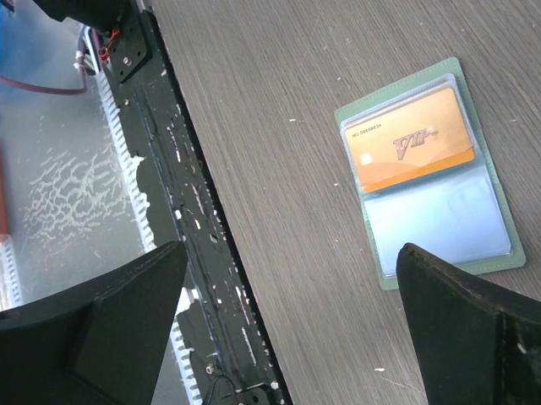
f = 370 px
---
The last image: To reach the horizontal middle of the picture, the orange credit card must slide left.
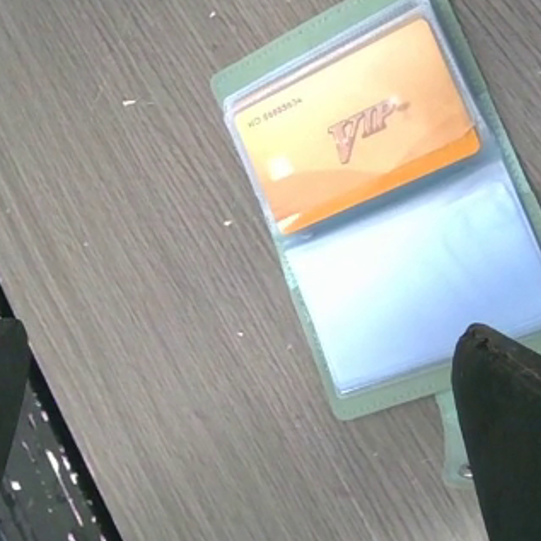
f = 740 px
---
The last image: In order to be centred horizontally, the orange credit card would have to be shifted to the left.
